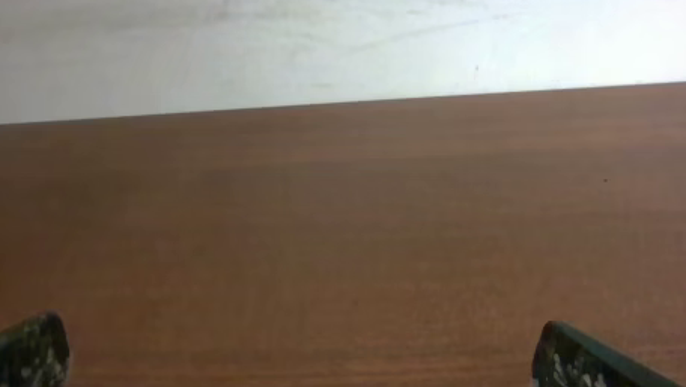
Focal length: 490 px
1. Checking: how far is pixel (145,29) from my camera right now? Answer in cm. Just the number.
56.9
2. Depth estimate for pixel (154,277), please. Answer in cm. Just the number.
36.6
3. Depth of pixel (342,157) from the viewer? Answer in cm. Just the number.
50.3
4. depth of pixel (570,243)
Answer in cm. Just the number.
37.5
